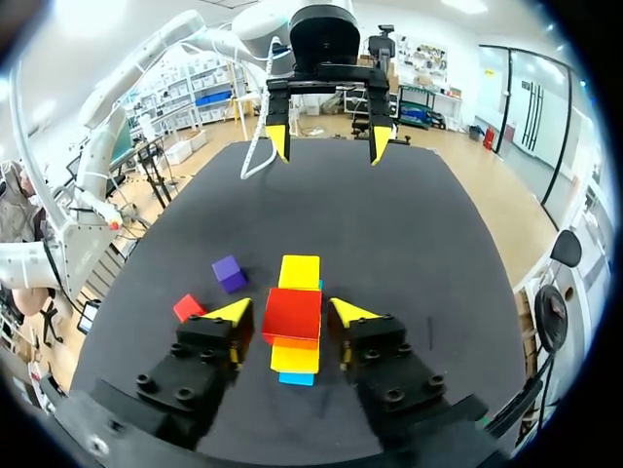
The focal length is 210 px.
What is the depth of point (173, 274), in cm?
26.8
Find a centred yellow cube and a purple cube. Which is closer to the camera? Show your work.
Centred yellow cube: at (299, 273), depth ≈ 15.5 cm
Purple cube: at (228, 272), depth ≈ 23.2 cm
Comparison: 15.5 < 23.2
Closer: centred yellow cube
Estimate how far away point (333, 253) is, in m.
0.278
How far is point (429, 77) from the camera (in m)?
2.495
